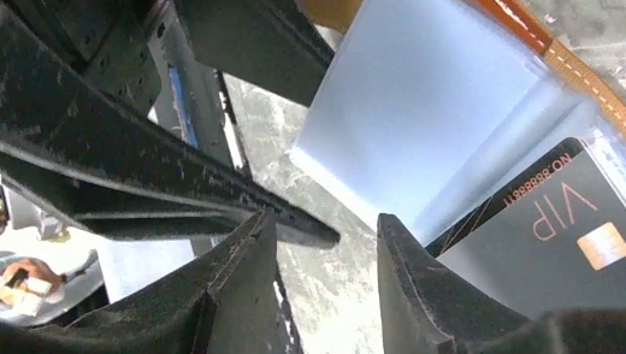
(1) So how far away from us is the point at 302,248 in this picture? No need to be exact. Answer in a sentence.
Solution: The point at 302,248 lies at roughly 11 in from the camera.
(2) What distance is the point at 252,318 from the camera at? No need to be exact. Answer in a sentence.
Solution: The range from the camera to the point at 252,318 is 4 in.
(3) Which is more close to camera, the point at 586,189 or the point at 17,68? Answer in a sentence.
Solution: Of the point at 586,189 and the point at 17,68, the lower depth value goes to the point at 17,68.
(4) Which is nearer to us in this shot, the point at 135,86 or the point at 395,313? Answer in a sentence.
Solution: In the comparison between the point at 135,86 and the point at 395,313, the closer to the camera is the point at 395,313.
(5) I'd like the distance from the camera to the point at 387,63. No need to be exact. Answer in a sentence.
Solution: Seen from the camera, the point at 387,63 lies at a depth of 6 in.
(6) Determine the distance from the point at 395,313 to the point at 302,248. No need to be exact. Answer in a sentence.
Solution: Measured in 3D, the distance from the point at 395,313 to the point at 302,248 is 7 in.
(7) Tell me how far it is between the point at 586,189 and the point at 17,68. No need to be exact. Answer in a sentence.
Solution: The straight-line distance between the point at 586,189 and the point at 17,68 is 5 in.
